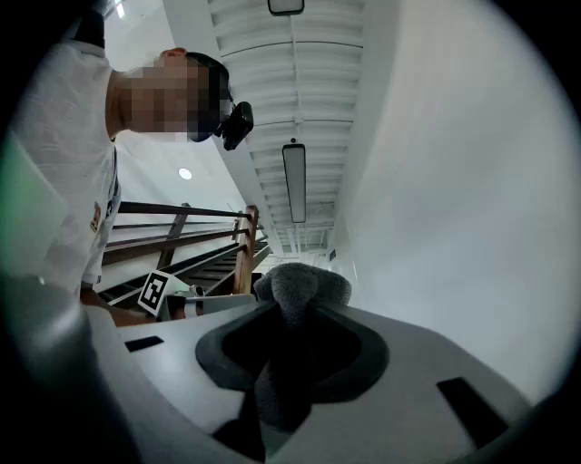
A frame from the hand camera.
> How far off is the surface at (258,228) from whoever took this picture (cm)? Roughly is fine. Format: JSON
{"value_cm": 234}
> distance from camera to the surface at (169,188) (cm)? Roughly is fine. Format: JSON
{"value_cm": 430}
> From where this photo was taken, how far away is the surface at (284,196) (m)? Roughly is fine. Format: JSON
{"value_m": 2.09}
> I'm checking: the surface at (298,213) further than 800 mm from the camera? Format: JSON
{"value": true}
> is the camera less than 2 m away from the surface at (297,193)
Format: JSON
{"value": true}
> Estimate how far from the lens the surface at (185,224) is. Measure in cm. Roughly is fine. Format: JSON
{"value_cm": 216}
